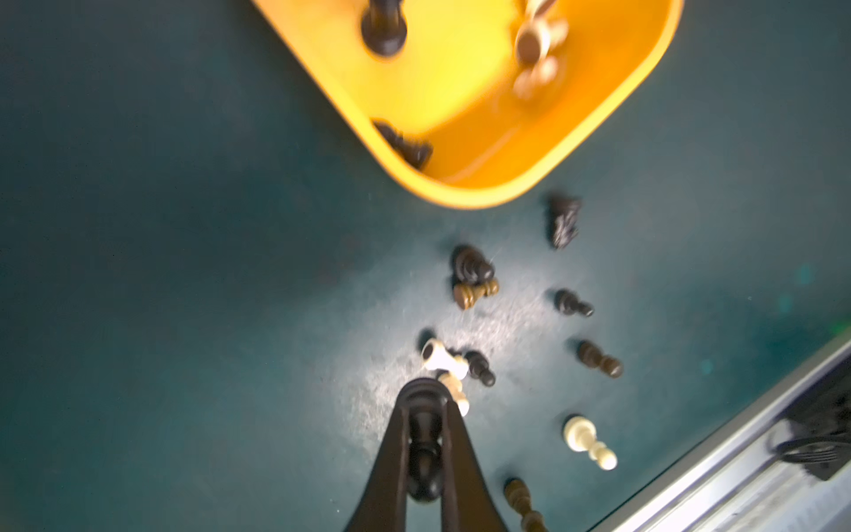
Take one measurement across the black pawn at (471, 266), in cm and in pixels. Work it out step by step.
Real size: about 2.1 cm
Edges: (458, 279), (483, 256)
Size in pixels = sqrt((483 - 458)^2 + (279 - 256)^2) = 34 px
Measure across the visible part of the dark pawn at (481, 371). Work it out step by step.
Real size: about 2.3 cm
Edges: (471, 351), (488, 386)
Size in pixels = sqrt((488 - 471)^2 + (386 - 351)^2) = 39 px
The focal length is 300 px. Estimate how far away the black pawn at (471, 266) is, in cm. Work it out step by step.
Distance = focal length * real size / size in pixels = 300 * 2.1 / 34 = 18.5 cm
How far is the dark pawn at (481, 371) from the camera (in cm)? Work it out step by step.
Distance = focal length * real size / size in pixels = 300 * 2.3 / 39 = 17.7 cm
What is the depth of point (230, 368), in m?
0.170
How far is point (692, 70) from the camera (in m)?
0.208
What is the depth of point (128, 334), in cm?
16.0
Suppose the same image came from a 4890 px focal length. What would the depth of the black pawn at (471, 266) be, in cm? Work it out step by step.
Distance = focal length * real size / size in pixels = 4890 * 2.1 / 34 = 302.0 cm
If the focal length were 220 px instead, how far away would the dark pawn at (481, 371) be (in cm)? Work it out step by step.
Distance = focal length * real size / size in pixels = 220 * 2.3 / 39 = 13.0 cm
